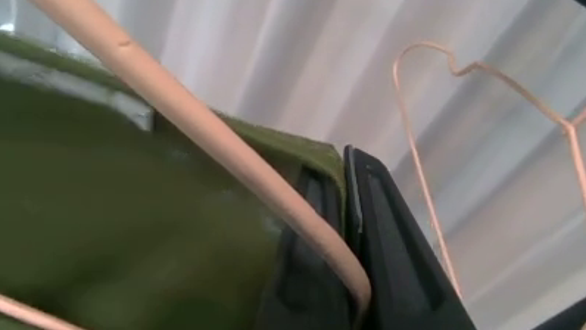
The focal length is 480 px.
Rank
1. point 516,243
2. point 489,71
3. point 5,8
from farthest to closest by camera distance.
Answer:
point 5,8 > point 516,243 > point 489,71

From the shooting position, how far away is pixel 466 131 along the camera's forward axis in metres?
1.039

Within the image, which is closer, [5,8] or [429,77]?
[429,77]

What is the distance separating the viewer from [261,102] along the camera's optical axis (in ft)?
4.151

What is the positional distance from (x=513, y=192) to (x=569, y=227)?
0.144 meters

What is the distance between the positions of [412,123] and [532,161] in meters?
0.265

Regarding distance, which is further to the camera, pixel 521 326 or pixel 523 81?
pixel 521 326

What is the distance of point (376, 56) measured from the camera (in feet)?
3.480

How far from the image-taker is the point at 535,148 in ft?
3.248

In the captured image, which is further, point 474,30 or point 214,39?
point 214,39

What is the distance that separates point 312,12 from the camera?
108.8cm

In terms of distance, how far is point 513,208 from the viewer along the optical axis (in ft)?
3.574

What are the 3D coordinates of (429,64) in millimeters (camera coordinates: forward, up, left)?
(1014, 214, -289)

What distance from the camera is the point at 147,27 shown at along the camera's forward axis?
4.327ft

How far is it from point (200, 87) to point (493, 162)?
31.23 inches

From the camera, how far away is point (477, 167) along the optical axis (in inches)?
41.89

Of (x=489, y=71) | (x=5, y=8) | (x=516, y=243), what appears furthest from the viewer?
(x=5, y=8)

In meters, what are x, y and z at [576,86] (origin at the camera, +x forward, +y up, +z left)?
(0.898, 0.150, -0.539)

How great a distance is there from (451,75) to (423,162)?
20.4 centimetres

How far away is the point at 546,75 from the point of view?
2.994 feet

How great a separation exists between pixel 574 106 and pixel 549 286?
0.477m

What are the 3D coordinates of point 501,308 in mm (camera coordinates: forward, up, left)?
(1240, -380, -551)

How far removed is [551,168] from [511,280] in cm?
33.3
